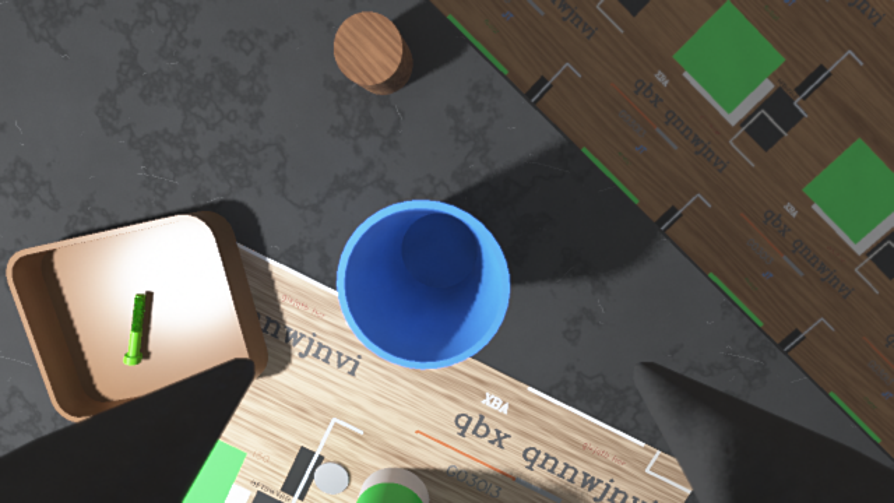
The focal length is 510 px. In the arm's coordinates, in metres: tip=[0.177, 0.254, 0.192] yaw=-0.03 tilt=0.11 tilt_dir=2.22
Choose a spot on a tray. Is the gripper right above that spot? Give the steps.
Tray: pixel (98, 306)
Spot straight below the gripper: (464, 254)
Gap right in the image ≈ -0.217 m
Gap up in the image ≈ -0.037 m
Image right, in the arm's axes = (cos(yaw), sin(yaw)) = (cos(-0.03), sin(-0.03)) = (1.000, -0.030)
Image up, in the arm's axes = (-sin(yaw), cos(yaw)) = (0.030, 1.000)
Move = gap right × image right + gap up × image up = -0.217 × (1.000, -0.030) + (-0.037) × (0.030, 1.000) = (-0.218, -0.030) m
Goal = tip + move = (0.177, 0.254) + (-0.218, -0.030) = (-0.041, 0.224) m
Length of the move = √((-0.218)² + (-0.030)²) = 0.220 m
Lined up (within 0.02 m)? 0.220 ≥ 0.02, so no
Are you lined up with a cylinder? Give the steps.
Cylinder: pixel (373, 53)
Spot straight below the gripper: (464, 254)
Gap right in the image ≈ -0.043 m
Gap up in the image ≈ 0.100 m
Image right, in the arm's axes = (cos(yaw), sin(yaw)) = (cos(-0.03), sin(-0.03)) = (1.000, -0.030)
Image up, in the arm's axes = (-sin(yaw), cos(yaw)) = (0.030, 1.000)
Move = gap right × image right + gap up × image up = -0.043 × (1.000, -0.030) + 0.100 × (0.030, 1.000) = (-0.040, 0.101) m
Goal = tip + move = (0.177, 0.254) + (-0.040, 0.101) = (0.137, 0.355) m
Length of the move = √((-0.040)² + 0.101²) = 0.109 m
Lined up (within 0.02 m)? 0.109 ≥ 0.02, so no
